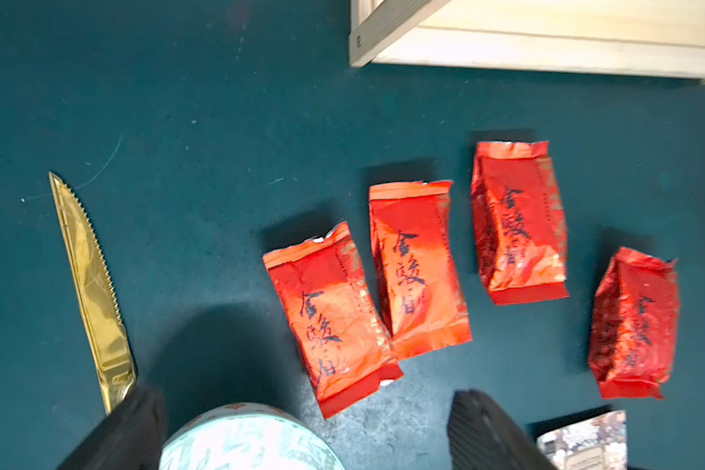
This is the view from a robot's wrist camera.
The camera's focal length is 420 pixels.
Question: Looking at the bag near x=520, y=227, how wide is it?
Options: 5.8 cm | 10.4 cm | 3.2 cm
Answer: 5.8 cm

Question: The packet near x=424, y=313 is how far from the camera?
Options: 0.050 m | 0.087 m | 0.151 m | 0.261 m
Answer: 0.261 m

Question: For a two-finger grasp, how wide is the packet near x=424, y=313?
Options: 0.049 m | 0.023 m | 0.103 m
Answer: 0.049 m

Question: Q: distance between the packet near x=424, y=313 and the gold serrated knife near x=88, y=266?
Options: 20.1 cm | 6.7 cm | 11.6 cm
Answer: 20.1 cm

